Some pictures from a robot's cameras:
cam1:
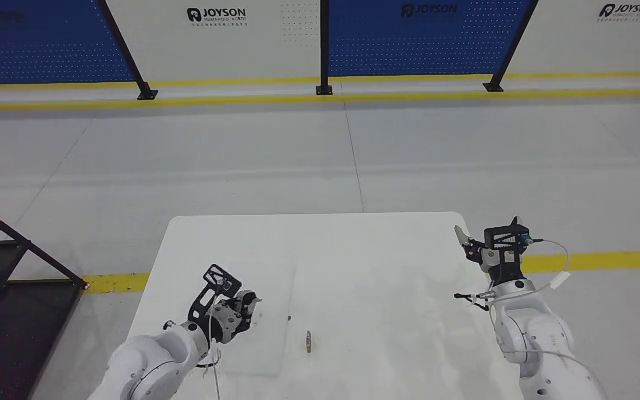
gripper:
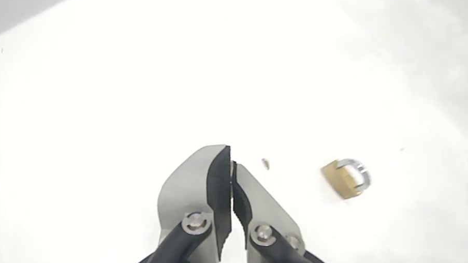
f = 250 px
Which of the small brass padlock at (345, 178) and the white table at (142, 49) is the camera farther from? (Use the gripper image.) The white table
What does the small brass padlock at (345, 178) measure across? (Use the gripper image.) 0.041 meters
